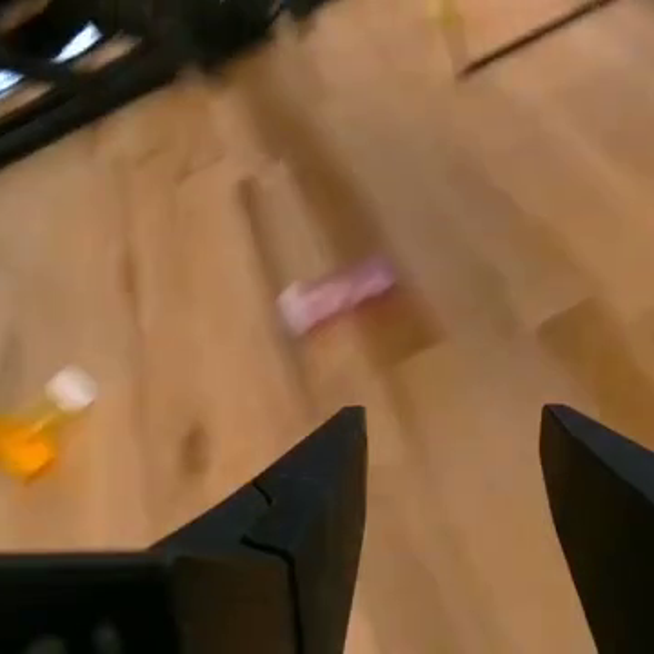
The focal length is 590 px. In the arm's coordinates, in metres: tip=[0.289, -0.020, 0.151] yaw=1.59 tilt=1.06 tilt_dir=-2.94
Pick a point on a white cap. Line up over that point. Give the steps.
White cap: pixel (71, 389)
Where the gripper would land: (560, 618)
Gap right in the image ≈ -0.271 m
Gap up in the image ≈ 0.141 m
Image right, in the arm's axes = (cos(yaw), sin(yaw)) = (cos(1.59), sin(1.59)) = (-0.019, 1.000)
Image up, in the arm's axes = (-sin(yaw), cos(yaw)) = (-1.000, -0.019)
Move = gap right × image right + gap up × image up = -0.271 × (-0.019, 1.000) + 0.141 × (-1.000, -0.019) = (-0.136, -0.274) m
Target = tip + move = (0.289, -0.020) + (-0.136, -0.274) = (0.153, -0.294) m
Distance to move = √((-0.136)² + (-0.274)²) = 0.306 m
Lined up to begin with (within 0.02 m)? 0.306 ≥ 0.02, so no
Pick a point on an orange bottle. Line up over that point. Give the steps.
Orange bottle: pixel (9, 438)
Where the gripper would land: (560, 618)
Gap right in the image ≈ -0.289 m
Gap up in the image ≈ 0.105 m
Image right, in the arm's axes = (cos(yaw), sin(yaw)) = (cos(1.59), sin(1.59)) = (-0.019, 1.000)
Image up, in the arm's axes = (-sin(yaw), cos(yaw)) = (-1.000, -0.019)
Move = gap right × image right + gap up × image up = -0.289 × (-0.019, 1.000) + 0.105 × (-1.000, -0.019) = (-0.100, -0.291) m
Target = tip + move = (0.289, -0.020) + (-0.100, -0.291) = (0.189, -0.311) m
Distance to move = √((-0.100)² + (-0.291)²) = 0.308 m
Lined up to begin with (within 0.02 m)? 0.308 ≥ 0.02, so no
